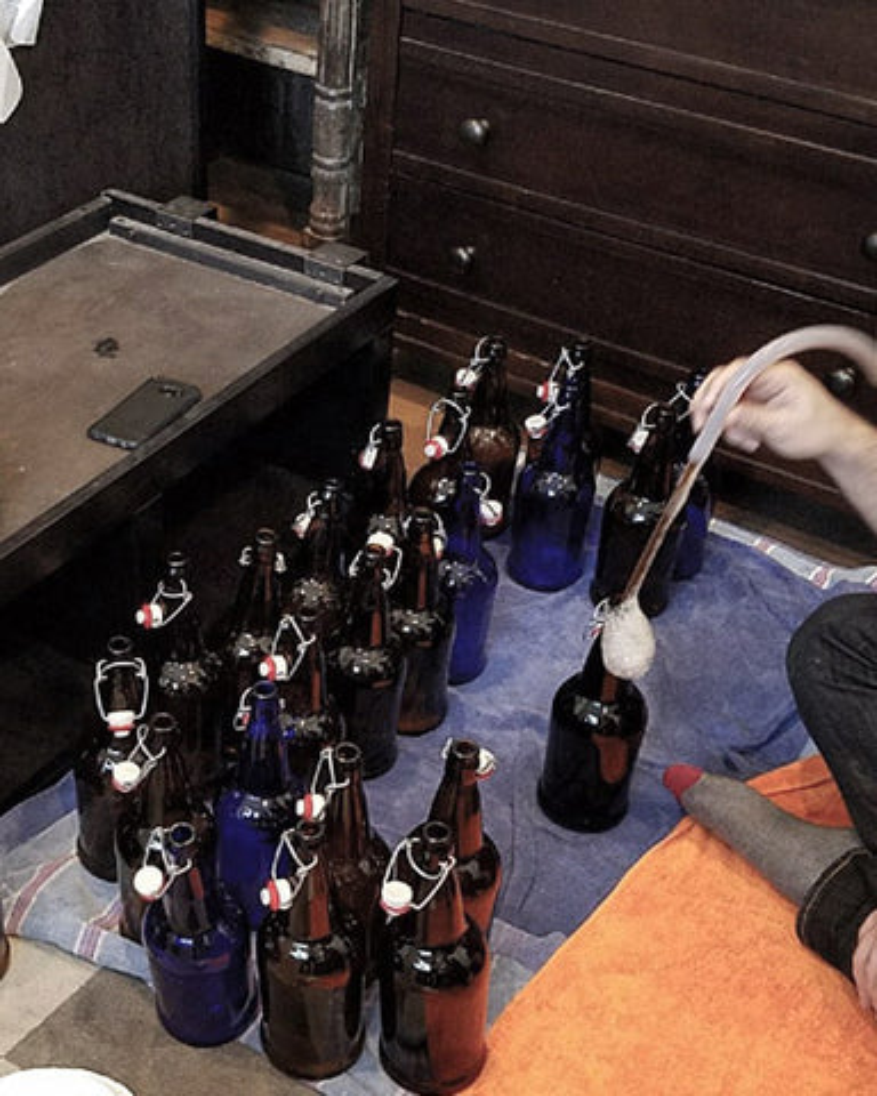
Query: need width of the wire bail closure at 403,889
Result: 0.05 meters
Query: Let me know the depth of the black smartphone at 145,412.
Result: 2.31 meters
Query: width check, the amber glass bottle at 309,969 vs 0.07 meters: is it wider
(Y/N)
Result: Y
